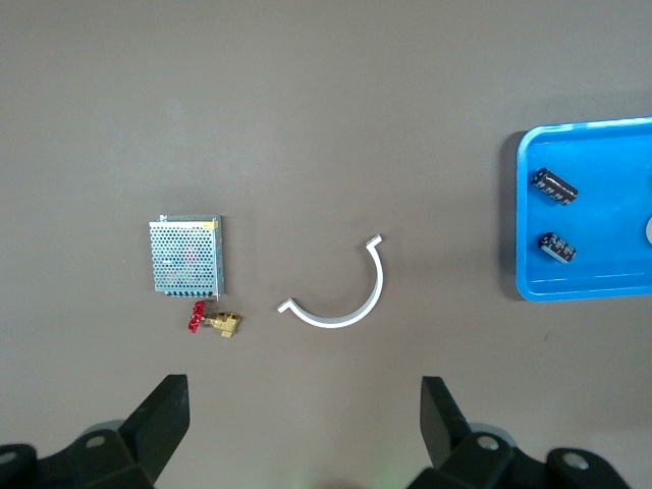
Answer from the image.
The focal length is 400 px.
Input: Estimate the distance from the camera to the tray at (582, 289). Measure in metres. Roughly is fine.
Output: 0.61 meters from the camera.
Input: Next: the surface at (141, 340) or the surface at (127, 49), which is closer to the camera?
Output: The surface at (127, 49).
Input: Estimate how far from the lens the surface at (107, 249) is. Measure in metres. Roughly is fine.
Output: 0.64 meters, roughly.
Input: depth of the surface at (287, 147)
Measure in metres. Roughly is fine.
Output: I'd say 0.60 meters.
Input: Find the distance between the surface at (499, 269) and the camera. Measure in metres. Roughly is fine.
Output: Roughly 0.63 meters.
